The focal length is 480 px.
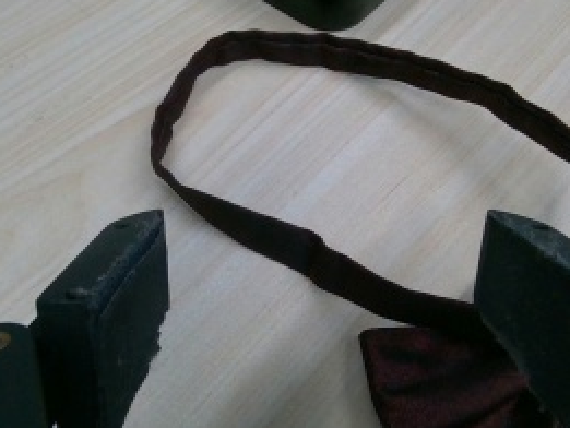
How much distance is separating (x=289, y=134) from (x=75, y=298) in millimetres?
127

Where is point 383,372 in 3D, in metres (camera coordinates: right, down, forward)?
(0.029, 0.046, 0.138)

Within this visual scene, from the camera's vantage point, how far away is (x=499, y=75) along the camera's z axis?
0.20 meters

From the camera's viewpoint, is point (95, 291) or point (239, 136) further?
point (239, 136)

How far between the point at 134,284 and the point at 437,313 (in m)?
0.10

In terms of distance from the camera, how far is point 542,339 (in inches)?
3.09

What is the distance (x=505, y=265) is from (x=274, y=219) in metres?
0.08

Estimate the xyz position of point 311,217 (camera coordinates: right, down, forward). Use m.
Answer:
(0.009, 0.001, 0.167)

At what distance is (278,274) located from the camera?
15.6 centimetres

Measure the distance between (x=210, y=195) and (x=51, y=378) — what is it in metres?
0.11

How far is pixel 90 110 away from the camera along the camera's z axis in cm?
18.7

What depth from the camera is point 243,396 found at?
0.14 m

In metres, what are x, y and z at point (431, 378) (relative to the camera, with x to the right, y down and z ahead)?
(0.042, 0.048, 0.137)

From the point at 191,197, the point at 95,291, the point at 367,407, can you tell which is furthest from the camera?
the point at 191,197

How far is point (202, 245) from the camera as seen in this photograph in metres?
0.16

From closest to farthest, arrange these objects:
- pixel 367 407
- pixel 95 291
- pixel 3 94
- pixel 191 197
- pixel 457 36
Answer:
pixel 95 291 < pixel 367 407 < pixel 191 197 < pixel 3 94 < pixel 457 36

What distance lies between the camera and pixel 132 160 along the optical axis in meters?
0.18

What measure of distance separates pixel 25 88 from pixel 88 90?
1.04 inches

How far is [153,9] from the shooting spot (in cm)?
21.5

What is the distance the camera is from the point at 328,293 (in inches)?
6.05

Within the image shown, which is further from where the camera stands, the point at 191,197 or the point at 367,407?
the point at 191,197

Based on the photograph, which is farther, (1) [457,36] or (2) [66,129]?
(1) [457,36]
